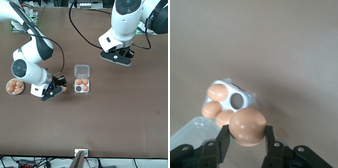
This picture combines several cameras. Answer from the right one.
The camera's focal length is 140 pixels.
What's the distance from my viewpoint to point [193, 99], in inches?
16 in.
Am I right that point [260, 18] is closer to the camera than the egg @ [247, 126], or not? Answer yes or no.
No.
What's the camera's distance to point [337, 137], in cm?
I'd estimate 27 cm.
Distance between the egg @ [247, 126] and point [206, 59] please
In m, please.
I'd say 0.29 m.
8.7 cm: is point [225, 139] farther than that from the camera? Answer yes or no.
Yes.
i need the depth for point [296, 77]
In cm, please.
Depth: 30 cm.
